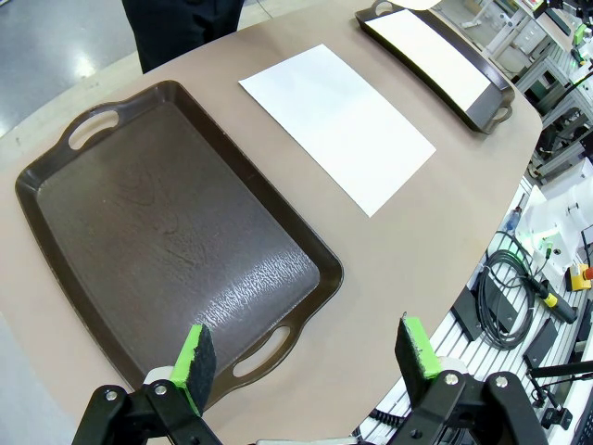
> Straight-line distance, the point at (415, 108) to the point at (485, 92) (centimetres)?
26.2 centimetres
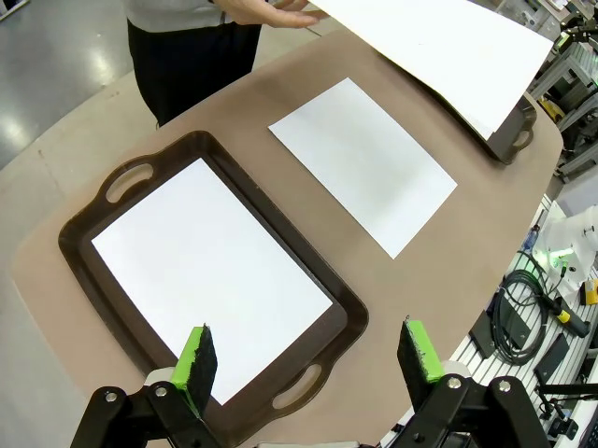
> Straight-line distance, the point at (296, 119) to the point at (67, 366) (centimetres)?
53.9 centimetres
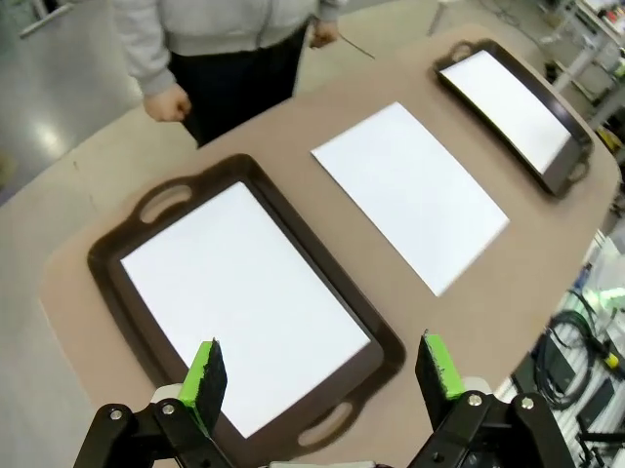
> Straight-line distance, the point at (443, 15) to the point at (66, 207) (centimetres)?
181.4 centimetres
